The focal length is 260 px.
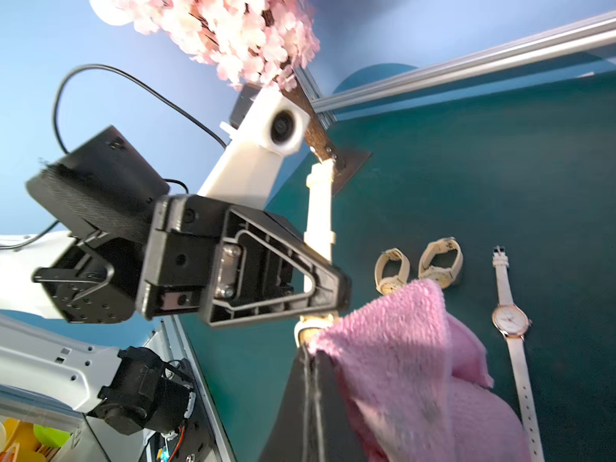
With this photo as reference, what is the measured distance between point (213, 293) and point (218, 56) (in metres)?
0.479

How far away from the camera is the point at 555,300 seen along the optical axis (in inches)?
10.70

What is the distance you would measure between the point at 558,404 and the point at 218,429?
16.17 inches

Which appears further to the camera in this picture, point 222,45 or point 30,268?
point 222,45

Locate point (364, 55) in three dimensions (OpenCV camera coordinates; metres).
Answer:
(0.144, -0.416, 0.637)

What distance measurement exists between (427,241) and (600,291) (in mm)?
179

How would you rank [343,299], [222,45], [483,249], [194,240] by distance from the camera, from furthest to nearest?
[222,45]
[483,249]
[194,240]
[343,299]

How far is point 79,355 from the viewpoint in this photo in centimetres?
34.2

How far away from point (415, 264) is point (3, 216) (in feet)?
2.635

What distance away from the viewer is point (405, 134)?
0.609m

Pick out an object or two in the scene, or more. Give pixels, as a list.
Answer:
- cloth (396, 352)

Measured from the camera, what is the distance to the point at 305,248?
136mm

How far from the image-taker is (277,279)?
0.159 m

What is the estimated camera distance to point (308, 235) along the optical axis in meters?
0.138

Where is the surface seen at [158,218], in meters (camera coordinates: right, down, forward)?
(-0.085, -0.007, 0.146)

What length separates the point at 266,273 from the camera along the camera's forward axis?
0.158m

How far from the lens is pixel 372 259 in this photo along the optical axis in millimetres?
437

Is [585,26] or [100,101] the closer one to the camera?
[585,26]
